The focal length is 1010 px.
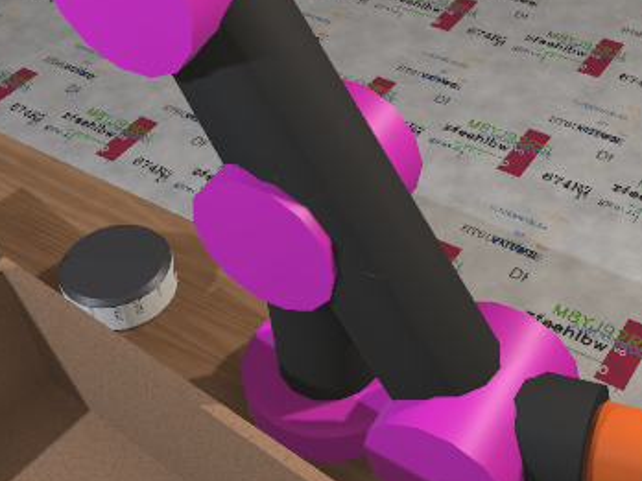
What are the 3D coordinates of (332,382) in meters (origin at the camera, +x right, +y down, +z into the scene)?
(0.008, 0.090, 0.638)

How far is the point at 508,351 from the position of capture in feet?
1.848

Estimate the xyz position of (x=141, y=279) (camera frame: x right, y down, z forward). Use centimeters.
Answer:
(-13.1, 2.8, 74.2)

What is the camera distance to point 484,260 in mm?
1693

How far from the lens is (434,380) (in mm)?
541

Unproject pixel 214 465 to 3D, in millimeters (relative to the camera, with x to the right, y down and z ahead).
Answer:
(-62, 132, 598)

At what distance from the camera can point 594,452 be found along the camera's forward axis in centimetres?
53.1

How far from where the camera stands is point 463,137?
1.922 meters

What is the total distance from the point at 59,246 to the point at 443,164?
1145 mm

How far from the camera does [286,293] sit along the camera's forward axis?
557mm

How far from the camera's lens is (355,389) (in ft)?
2.136

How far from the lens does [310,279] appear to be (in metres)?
0.535

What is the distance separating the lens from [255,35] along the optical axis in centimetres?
48.0
